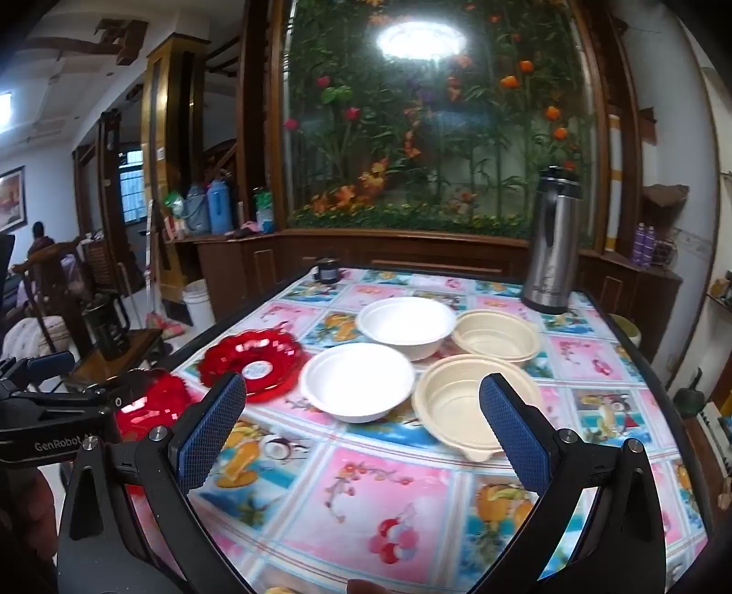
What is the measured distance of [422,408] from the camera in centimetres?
23.5

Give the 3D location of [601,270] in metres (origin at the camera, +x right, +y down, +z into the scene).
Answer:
(0.676, -0.081, 0.582)

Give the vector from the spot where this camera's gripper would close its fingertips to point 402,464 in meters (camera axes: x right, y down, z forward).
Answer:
(0.031, 0.097, 0.068)

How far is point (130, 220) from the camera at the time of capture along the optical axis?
2.48 meters

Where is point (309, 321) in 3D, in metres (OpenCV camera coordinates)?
(-0.084, 0.036, 0.448)

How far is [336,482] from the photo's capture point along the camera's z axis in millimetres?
185

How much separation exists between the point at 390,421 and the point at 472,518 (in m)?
0.12

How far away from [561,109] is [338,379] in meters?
1.10

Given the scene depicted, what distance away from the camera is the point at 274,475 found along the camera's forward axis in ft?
0.63

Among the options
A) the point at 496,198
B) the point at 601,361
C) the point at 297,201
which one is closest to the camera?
the point at 601,361

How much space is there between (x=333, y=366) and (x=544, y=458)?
0.28 m

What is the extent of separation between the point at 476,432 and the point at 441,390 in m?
0.06

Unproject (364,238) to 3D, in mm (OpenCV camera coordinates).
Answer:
(10, -261, 1195)

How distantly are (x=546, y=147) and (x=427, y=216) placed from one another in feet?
1.86

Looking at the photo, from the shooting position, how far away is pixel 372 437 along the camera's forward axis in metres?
0.23

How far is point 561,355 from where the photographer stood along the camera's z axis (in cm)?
29.3

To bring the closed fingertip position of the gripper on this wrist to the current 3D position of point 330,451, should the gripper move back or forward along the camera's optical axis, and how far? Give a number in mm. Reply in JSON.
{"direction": "forward", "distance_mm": 87}

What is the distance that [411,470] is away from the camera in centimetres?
19.1

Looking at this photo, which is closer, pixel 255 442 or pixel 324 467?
pixel 324 467

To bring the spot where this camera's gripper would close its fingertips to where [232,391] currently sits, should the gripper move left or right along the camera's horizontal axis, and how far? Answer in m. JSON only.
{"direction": "left", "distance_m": 0.048}

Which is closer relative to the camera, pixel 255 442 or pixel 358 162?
pixel 255 442

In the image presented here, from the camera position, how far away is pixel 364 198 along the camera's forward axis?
118.2cm

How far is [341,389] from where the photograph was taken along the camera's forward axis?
0.946 feet

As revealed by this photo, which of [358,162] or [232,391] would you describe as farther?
[358,162]

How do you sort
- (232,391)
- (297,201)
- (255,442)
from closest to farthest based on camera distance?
(232,391)
(255,442)
(297,201)

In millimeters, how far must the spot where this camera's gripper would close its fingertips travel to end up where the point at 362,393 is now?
164

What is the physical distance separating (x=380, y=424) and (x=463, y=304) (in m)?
0.29
